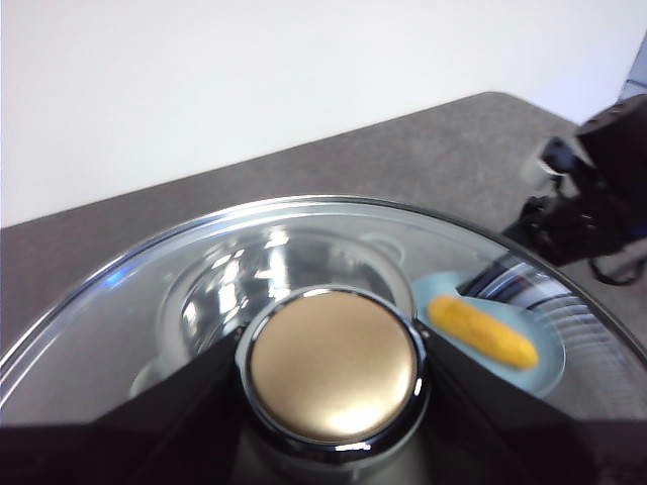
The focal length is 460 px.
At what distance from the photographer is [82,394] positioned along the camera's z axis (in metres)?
0.167

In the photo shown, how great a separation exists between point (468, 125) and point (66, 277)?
0.822m

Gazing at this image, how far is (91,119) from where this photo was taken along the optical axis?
2.338 feet

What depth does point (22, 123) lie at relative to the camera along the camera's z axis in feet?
2.182

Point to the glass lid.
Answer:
(153, 293)

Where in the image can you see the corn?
(484, 331)

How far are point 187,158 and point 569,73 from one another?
107.3cm

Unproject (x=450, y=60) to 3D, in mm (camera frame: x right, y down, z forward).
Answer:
(264, -405, 1020)

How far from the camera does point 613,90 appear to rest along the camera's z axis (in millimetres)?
1453

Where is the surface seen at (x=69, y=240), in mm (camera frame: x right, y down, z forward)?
(-403, -3, 710)

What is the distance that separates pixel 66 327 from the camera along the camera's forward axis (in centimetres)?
16.6

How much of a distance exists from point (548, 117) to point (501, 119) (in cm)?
10.9

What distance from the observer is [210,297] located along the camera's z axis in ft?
0.626

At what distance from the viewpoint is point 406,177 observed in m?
0.851

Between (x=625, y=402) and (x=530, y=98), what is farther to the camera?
(x=530, y=98)

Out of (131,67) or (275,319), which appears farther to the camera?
(131,67)

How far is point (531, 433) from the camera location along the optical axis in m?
0.068

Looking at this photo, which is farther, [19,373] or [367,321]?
[19,373]
